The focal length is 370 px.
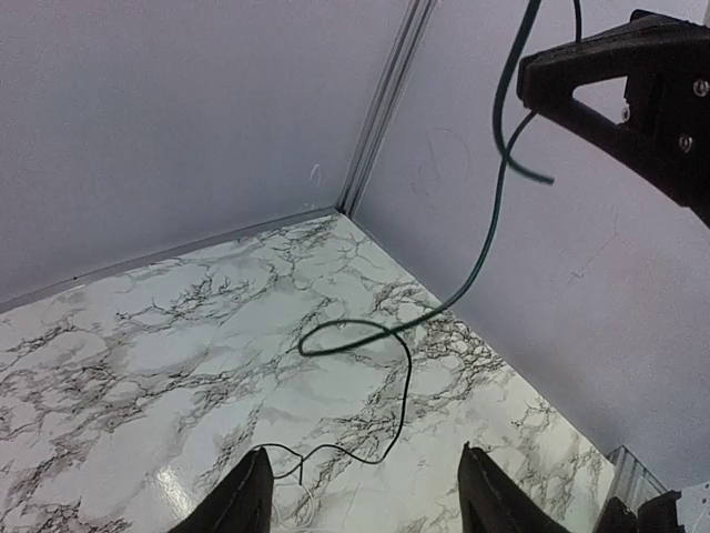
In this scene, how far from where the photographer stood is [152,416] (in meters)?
0.340

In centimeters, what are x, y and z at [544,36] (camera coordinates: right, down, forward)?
(26.5, -34.6, 42.6)

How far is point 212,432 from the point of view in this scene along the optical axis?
1.163 ft

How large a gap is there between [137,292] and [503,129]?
1.926ft

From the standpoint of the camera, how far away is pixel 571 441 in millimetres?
481

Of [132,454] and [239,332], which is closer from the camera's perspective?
[132,454]

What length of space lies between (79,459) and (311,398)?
0.905 feet

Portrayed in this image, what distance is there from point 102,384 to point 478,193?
1.982 ft

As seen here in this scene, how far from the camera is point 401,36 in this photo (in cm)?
55.9

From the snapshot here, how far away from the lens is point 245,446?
355 mm

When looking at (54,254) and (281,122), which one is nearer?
(54,254)

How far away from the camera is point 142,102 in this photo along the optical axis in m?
0.366

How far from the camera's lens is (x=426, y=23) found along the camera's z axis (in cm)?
54.3

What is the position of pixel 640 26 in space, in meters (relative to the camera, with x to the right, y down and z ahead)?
(0.100, -0.089, 0.088)

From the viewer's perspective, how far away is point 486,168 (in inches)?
22.32

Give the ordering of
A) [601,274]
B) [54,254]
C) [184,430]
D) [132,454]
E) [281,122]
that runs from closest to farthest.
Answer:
[132,454]
[184,430]
[54,254]
[601,274]
[281,122]

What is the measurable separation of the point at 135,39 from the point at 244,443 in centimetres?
46.0
